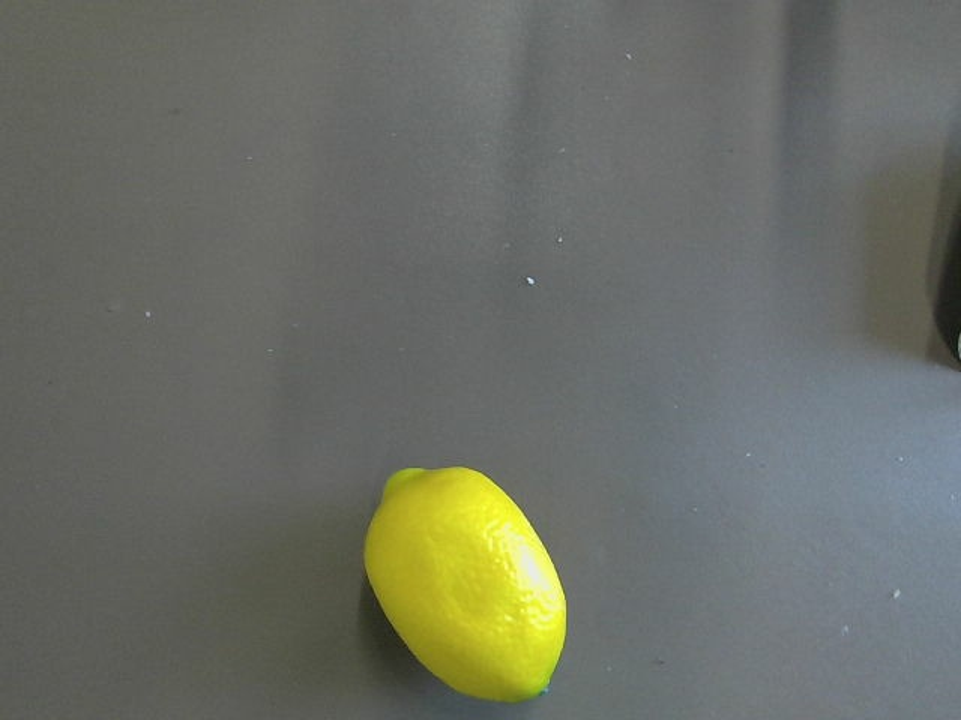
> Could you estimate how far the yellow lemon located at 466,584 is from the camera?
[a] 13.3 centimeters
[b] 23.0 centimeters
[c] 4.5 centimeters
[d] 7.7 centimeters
[b]
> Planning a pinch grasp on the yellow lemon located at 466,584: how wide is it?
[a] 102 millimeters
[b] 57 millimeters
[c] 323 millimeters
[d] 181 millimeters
[b]
